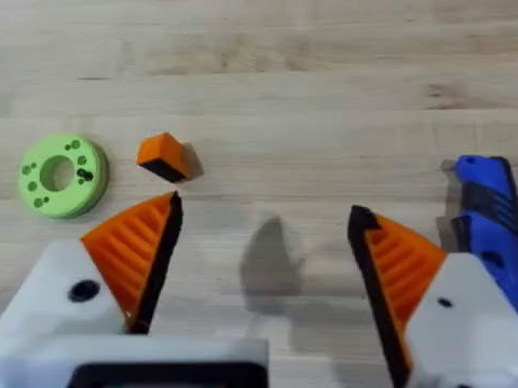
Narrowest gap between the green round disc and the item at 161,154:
2.7 inches
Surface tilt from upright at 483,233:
70°
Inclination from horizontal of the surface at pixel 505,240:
6°
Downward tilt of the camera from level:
78°
